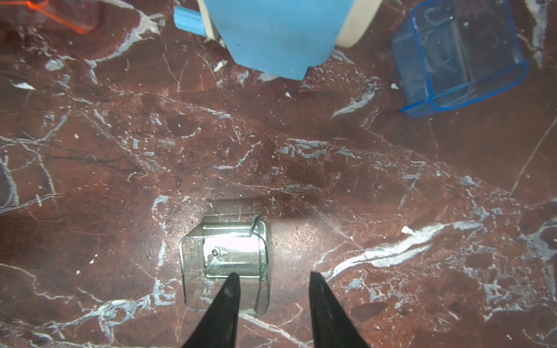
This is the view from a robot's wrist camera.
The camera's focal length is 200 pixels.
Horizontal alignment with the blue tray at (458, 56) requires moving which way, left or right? Right.
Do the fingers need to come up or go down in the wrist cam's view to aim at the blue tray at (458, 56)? Up.
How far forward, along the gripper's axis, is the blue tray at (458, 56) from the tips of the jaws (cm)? 9.2cm.
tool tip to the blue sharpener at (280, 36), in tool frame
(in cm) 0.2cm to the right; 9.9cm up; 3.5cm forward.
